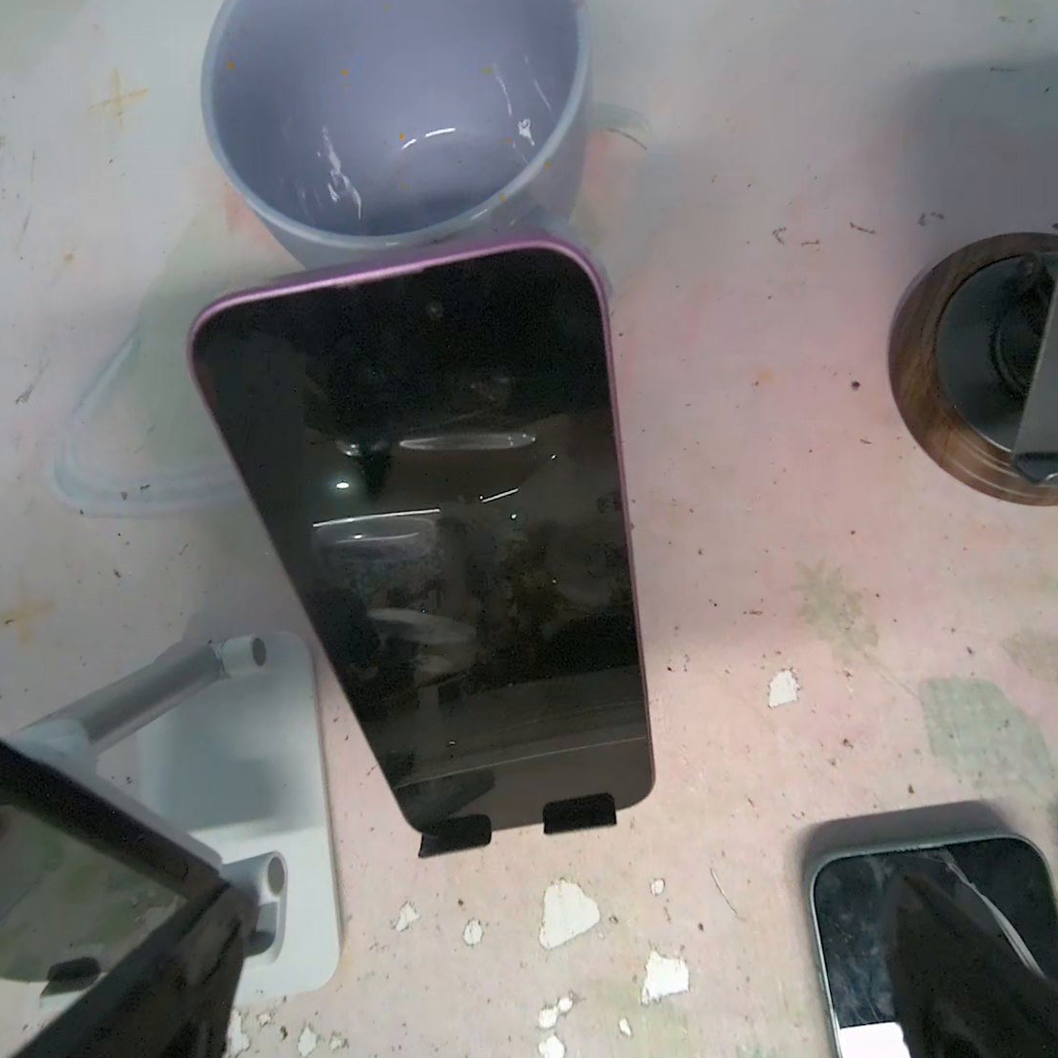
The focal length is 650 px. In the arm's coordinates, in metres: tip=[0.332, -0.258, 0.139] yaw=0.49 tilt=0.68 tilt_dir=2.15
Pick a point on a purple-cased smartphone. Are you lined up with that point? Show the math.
Purple-cased smartphone: pixel (406, 387)
Going straight down, the gripper lands at: (574, 804)
Offset right in the picture ≈ -0.025 m
Offset up in the picture ≈ 0.076 m
Picture right, in the arm's axes = (cos(yaw), sin(yaw)) = (cos(0.49), sin(0.49)) = (0.882, 0.471)
Picture up, in the arm's axes = (-sin(yaw), cos(yaw)) = (-0.471, 0.882)
Move = offset right × picture right + offset up × picture up = -0.025 × (0.882, 0.471) + 0.076 × (-0.471, 0.882) = (-0.058, 0.055) m
Goal = tip + move = (0.332, -0.258) + (-0.058, 0.055) = (0.274, -0.203) m
Length of the move = √((-0.058)² + 0.055²) = 0.080 m
Lined up (within 0.02 m)? 0.080 ≥ 0.02, so no
